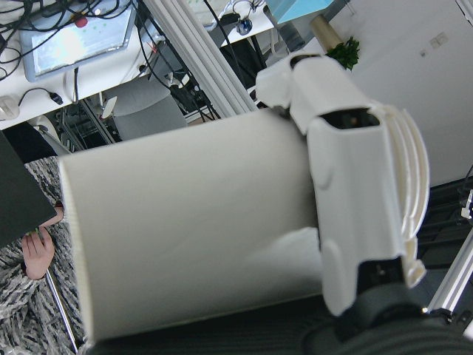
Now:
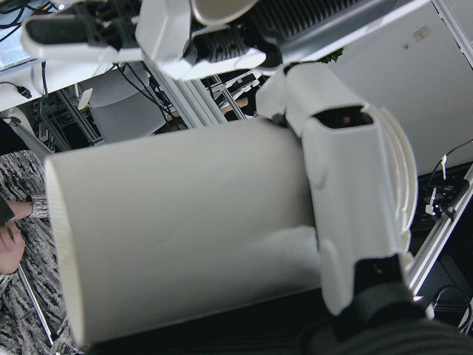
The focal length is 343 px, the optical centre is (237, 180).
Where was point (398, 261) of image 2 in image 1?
on the gripper
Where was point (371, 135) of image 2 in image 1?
moved
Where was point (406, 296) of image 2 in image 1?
on the gripper
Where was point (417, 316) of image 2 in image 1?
on the gripper
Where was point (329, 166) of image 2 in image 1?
moved
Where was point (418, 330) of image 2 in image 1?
on the gripper
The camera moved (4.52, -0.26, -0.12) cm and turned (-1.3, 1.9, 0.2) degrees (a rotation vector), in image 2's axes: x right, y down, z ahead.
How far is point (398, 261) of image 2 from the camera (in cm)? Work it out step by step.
Same point in image 1: it moves with the camera, so can't triangulate
Estimated depth ≈ 9.9 cm
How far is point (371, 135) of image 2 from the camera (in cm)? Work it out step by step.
Same point in image 1: it moved, so can't triangulate
Estimated depth ≈ 10.2 cm
